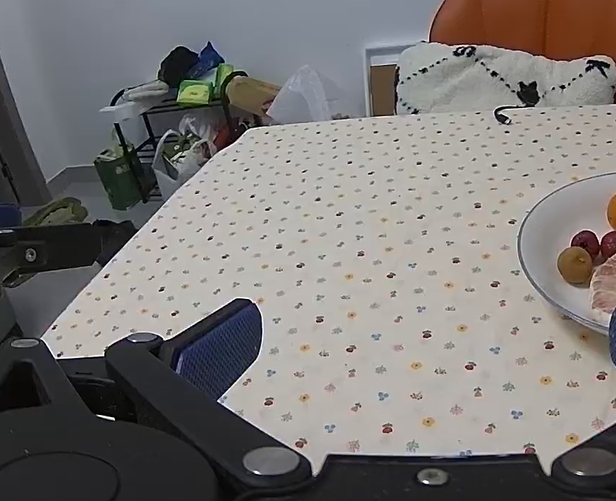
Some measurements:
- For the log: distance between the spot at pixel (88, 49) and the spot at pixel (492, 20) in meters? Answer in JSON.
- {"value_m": 2.05}
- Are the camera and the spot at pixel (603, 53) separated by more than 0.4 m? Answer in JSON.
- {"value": true}
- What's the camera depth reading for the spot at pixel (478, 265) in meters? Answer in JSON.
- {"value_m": 0.44}
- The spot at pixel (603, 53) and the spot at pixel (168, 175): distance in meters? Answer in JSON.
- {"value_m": 1.61}
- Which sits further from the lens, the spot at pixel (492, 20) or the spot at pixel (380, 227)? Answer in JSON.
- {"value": "spot at pixel (492, 20)"}
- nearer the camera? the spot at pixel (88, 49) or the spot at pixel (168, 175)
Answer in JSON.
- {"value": "spot at pixel (168, 175)"}
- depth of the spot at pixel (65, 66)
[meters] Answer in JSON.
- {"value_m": 2.48}
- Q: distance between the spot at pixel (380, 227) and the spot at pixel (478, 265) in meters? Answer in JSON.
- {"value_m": 0.12}
